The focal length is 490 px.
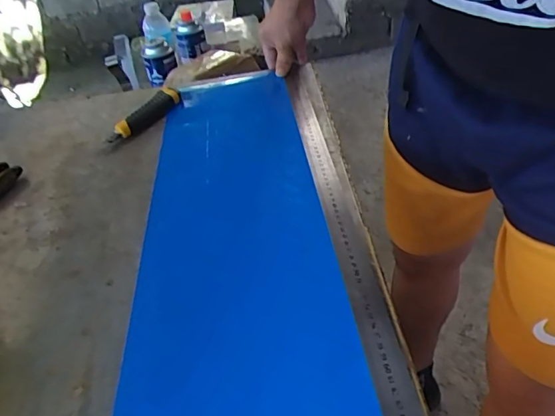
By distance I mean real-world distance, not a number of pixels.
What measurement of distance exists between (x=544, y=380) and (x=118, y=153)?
1.915ft

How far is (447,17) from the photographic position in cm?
48.6

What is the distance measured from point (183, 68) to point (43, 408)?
78.7 cm

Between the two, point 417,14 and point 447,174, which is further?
point 447,174

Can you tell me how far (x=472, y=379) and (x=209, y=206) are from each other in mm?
855

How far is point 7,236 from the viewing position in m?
0.55

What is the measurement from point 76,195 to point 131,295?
20.4cm

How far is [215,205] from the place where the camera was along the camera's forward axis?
25.78 inches

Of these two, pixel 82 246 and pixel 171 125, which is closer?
pixel 82 246

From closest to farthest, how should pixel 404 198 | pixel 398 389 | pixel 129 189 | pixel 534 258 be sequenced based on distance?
1. pixel 398 389
2. pixel 534 258
3. pixel 129 189
4. pixel 404 198

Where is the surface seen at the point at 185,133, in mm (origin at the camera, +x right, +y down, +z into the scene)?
(-132, -106, 704)

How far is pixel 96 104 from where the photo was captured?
83.4 cm

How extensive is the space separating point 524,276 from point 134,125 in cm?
54.2

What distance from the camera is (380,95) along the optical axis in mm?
2314

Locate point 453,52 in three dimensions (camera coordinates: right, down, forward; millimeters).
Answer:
(178, -158, 498)

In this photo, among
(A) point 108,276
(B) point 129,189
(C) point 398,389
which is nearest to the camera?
(C) point 398,389

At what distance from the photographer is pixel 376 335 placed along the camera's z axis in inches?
15.41

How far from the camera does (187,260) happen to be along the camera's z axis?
1.929 ft

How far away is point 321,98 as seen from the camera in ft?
2.41

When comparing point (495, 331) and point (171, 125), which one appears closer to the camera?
point (495, 331)

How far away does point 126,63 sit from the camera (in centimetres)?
113.4

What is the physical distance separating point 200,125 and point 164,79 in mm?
356

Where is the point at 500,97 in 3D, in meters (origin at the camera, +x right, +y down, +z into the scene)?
(0.219, -0.109, 0.482)
